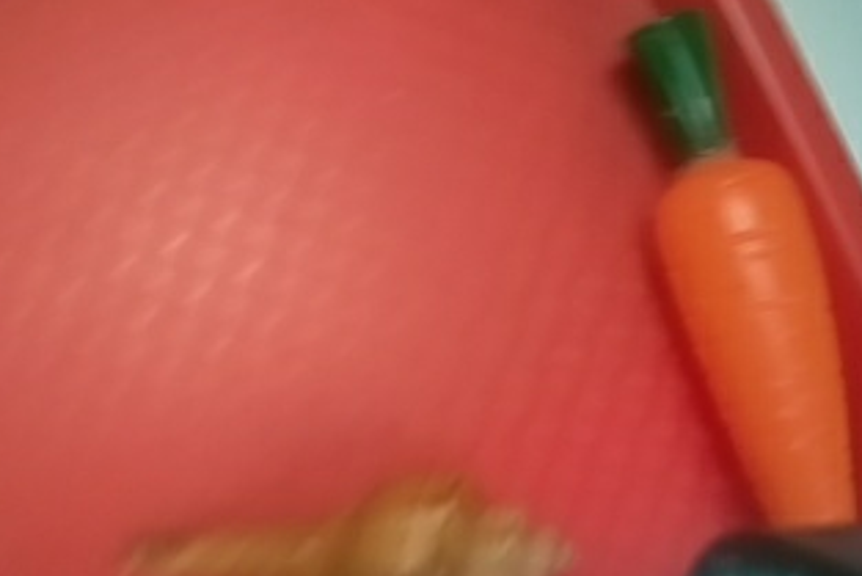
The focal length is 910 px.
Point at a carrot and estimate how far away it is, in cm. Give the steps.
Pixel: (731, 221)
Edges: (673, 294), (816, 253)
Size in the image = √((816 − 673)² + (294 − 253)²) = 149 px
Real size ≈ 2.8 cm
Depth = focal length × real size / size in the image = 910 × 2.8 / 149 = 17.1 cm
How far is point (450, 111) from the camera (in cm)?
19.8
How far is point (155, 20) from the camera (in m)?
0.196
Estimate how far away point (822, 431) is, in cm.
17.2
